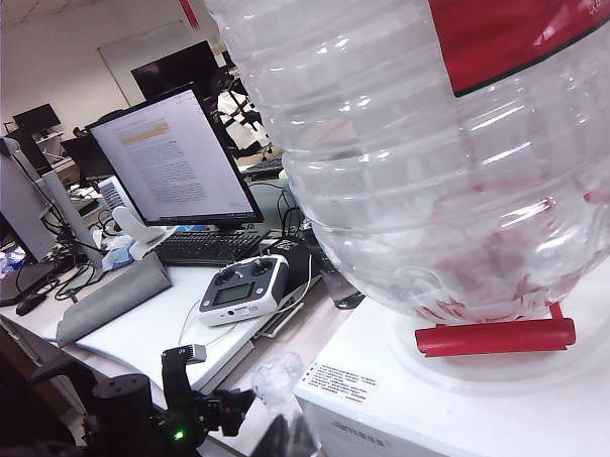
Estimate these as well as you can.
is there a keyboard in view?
yes, a black one

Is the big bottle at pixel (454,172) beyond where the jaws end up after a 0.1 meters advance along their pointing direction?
yes

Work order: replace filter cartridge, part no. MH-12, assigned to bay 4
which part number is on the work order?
MH-12

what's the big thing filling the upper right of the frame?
It's a large clear plastic water bottle.

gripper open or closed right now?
The gripper is open, with its fingers spread apart.

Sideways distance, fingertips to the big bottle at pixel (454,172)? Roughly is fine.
right: 0.07 meters

